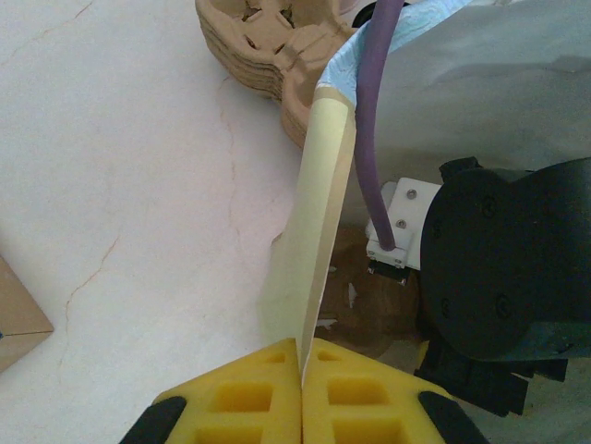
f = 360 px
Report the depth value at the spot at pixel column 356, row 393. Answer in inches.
2.8
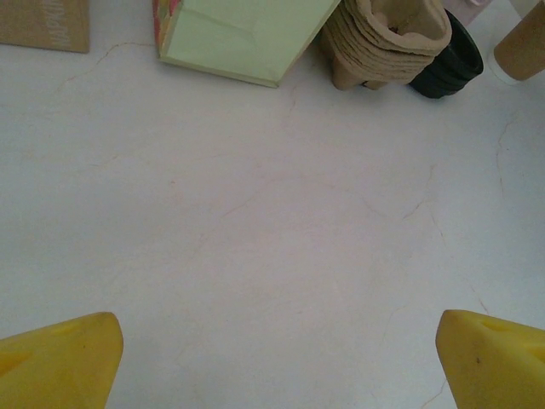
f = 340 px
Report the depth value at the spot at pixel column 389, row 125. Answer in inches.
14.0
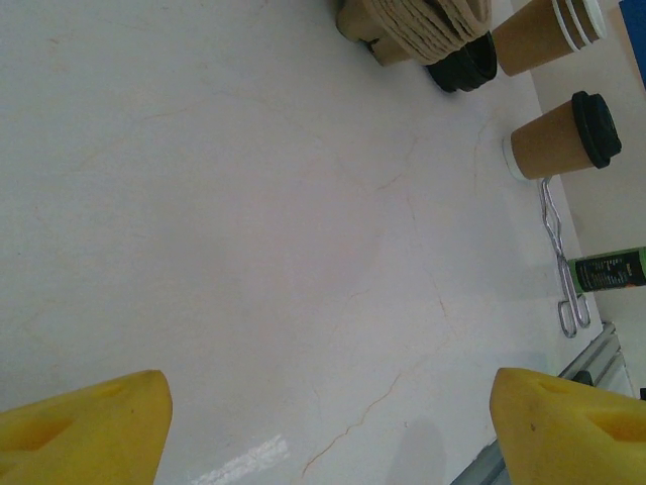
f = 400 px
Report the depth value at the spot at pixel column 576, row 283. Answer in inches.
21.4
